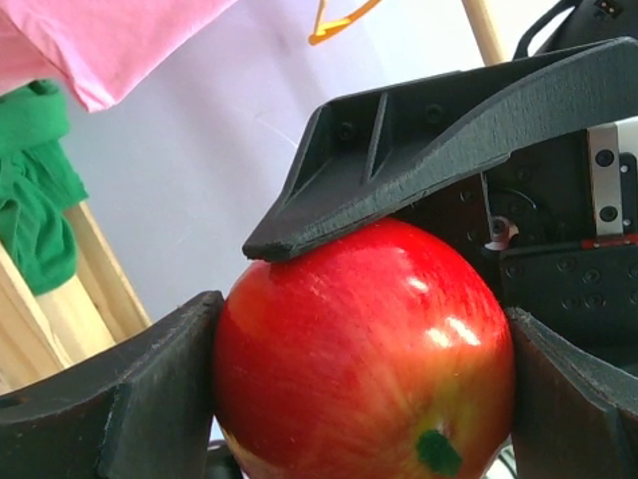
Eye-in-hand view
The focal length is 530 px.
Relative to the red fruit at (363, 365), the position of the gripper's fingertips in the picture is higher.
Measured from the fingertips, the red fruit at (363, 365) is 5 centimeters away.
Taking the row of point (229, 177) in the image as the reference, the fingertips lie below it.
